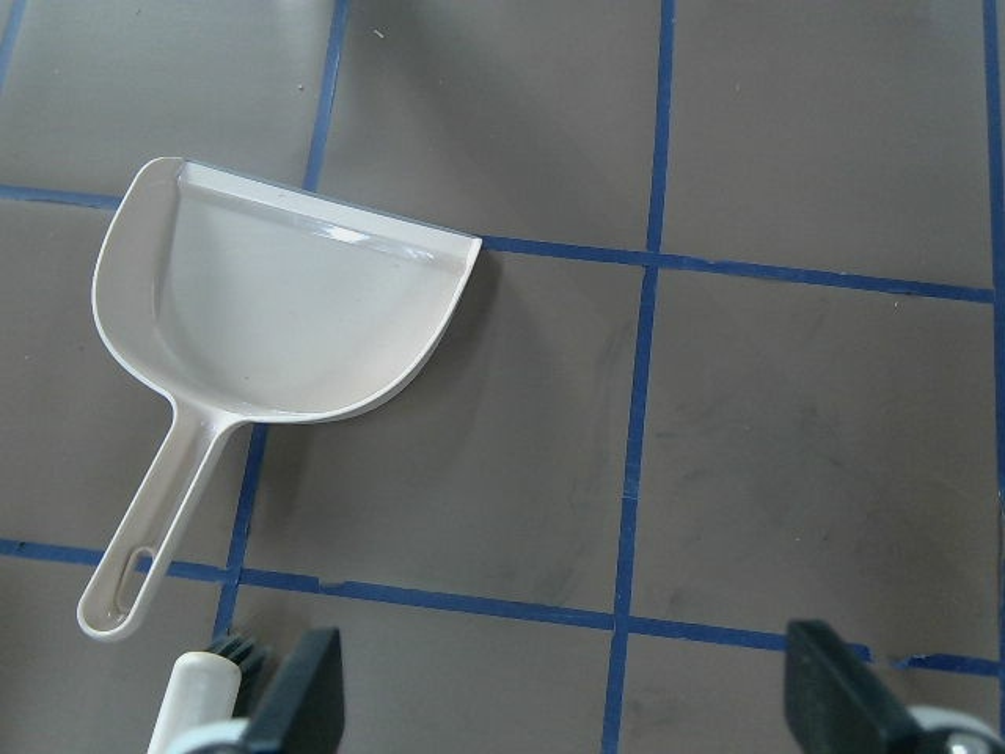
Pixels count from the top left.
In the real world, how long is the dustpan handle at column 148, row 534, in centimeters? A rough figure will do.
13 centimeters.
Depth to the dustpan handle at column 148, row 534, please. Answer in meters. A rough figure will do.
0.41 meters.
